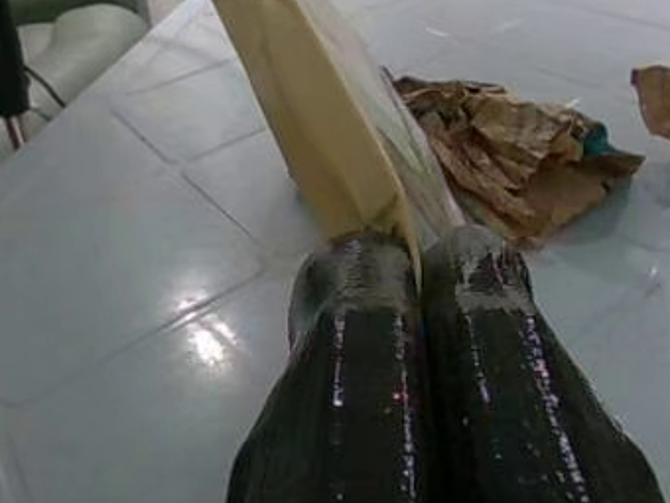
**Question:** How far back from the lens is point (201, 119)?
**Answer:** Around 44.3 centimetres.

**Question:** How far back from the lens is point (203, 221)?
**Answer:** Around 34.3 centimetres.

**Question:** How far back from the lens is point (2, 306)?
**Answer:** Around 30.1 centimetres.

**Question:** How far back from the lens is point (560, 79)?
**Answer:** Around 44.9 centimetres.

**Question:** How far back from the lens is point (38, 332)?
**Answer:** Around 28.6 centimetres.

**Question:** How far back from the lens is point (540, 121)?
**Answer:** Around 31.5 centimetres.

